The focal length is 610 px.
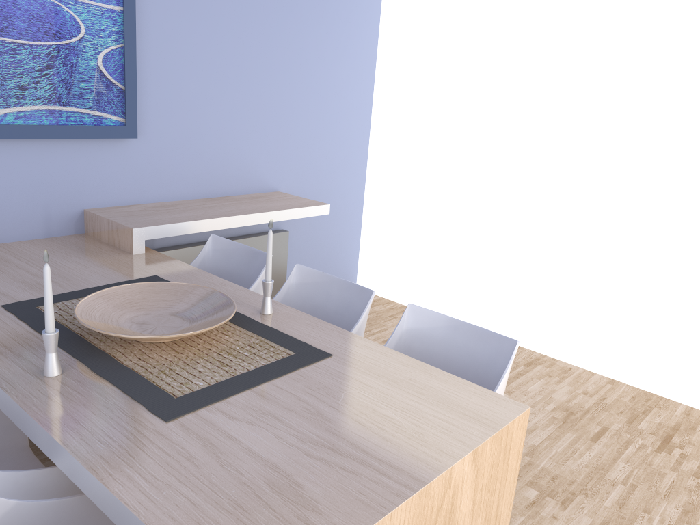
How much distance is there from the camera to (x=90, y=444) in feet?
4.41

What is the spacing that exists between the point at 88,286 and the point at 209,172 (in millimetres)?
1366

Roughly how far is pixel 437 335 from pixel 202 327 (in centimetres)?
83

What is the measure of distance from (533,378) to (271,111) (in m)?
2.24

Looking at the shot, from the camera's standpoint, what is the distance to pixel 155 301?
210 cm

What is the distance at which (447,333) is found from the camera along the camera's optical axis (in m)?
2.16

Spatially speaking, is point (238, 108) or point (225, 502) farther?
point (238, 108)

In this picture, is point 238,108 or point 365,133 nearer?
point 238,108

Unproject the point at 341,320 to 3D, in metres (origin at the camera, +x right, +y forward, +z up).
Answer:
(-0.03, 2.47, -0.24)

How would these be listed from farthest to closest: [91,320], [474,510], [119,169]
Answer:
1. [119,169]
2. [91,320]
3. [474,510]

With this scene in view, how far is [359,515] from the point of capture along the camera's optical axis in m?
1.19

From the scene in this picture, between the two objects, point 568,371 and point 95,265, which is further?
point 568,371

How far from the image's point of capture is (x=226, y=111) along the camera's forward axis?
11.5 feet

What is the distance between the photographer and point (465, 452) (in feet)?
4.71

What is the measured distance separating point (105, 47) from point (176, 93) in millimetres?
470

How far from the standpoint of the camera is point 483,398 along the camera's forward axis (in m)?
1.70

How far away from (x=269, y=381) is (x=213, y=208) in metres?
1.77

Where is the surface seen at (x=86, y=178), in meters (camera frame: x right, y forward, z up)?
(-1.29, 2.97, 0.41)

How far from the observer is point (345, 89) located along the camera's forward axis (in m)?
4.19

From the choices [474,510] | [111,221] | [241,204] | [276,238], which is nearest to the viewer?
[474,510]

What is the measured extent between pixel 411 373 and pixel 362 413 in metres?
0.29

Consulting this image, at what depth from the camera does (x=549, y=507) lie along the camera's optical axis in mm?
2395

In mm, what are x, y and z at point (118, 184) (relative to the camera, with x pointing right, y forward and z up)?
(-1187, 3109, 401)
